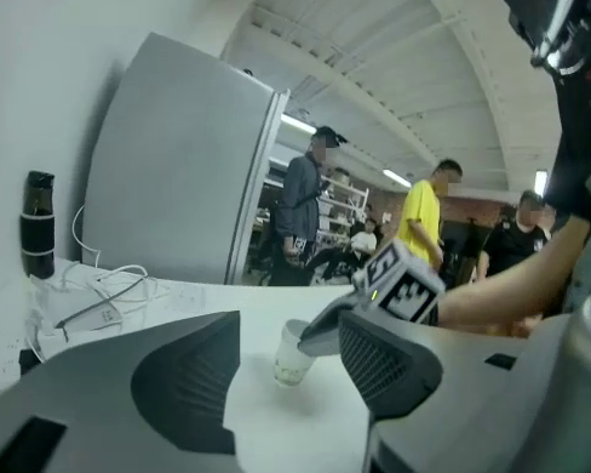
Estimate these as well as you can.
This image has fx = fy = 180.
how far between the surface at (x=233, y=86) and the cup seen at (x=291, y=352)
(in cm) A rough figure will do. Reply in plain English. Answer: About 73 centimeters apart.
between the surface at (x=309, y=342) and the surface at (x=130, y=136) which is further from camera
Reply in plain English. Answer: I'd go with the surface at (x=130, y=136).
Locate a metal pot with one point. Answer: This photo doesn't show any metal pot.
